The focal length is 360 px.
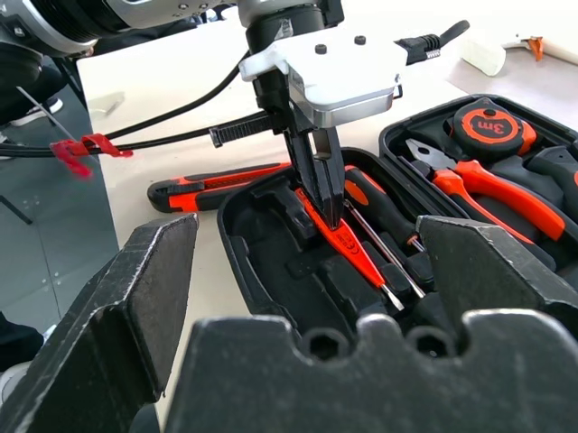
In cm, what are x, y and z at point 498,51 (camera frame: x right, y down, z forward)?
(21.0, -16.1, 35.0)

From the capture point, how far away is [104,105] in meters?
0.406

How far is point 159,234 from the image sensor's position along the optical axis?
2.97 inches

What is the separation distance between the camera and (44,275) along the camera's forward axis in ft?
3.855

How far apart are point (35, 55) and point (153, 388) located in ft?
0.891

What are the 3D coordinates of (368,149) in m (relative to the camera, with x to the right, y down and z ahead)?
(0.072, -0.058, 0.314)

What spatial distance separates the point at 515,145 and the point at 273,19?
0.214 m

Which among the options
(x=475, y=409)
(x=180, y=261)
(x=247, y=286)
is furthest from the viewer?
(x=247, y=286)

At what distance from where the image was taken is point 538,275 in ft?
0.205

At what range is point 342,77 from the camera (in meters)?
0.148

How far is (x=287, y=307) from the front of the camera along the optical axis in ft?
0.754

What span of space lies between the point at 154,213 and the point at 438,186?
22.2 cm

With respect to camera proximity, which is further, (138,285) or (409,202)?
(409,202)

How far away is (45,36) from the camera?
0.220 m

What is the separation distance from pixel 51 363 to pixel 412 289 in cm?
20.2

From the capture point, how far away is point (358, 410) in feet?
0.138

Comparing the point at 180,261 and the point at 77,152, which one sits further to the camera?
the point at 77,152

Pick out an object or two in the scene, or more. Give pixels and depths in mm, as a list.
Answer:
- tape measure [488,125]: 292 mm
